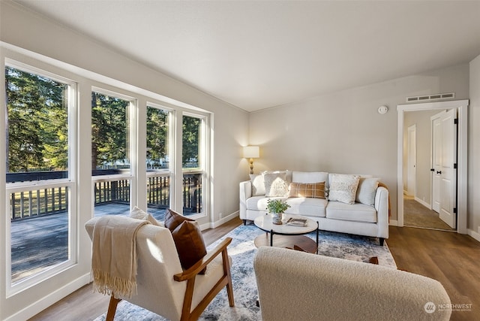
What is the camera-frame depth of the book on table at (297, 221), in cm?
277.9
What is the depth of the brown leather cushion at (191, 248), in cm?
147.1
